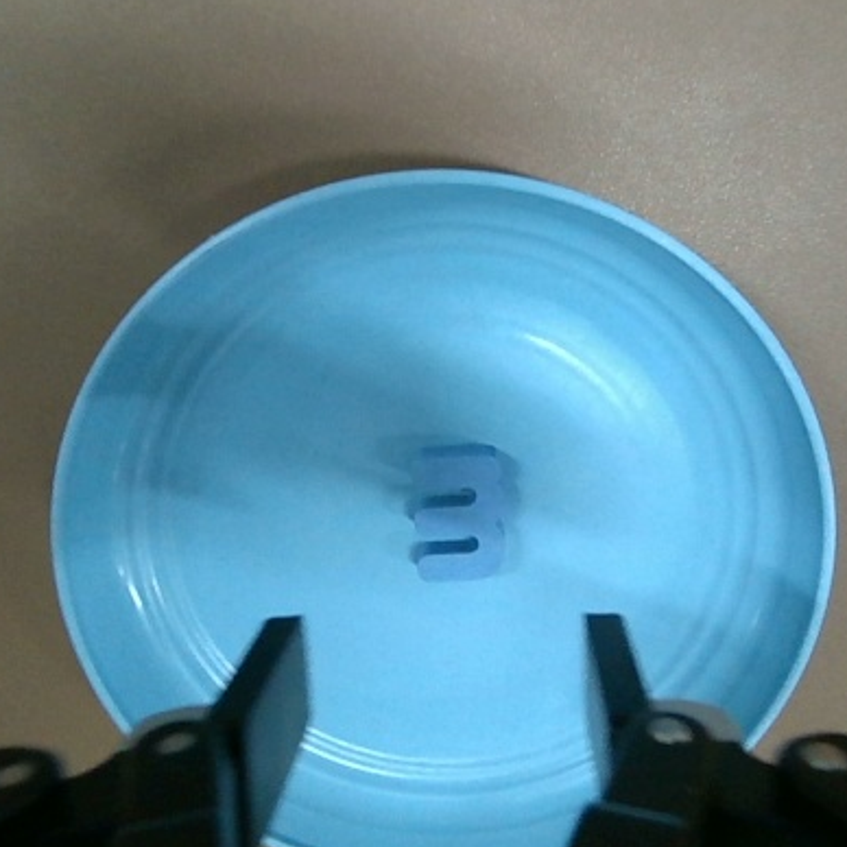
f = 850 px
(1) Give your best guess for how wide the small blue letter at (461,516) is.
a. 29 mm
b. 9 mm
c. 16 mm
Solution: a.
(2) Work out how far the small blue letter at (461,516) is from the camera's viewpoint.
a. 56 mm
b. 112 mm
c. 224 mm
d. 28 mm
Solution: c.
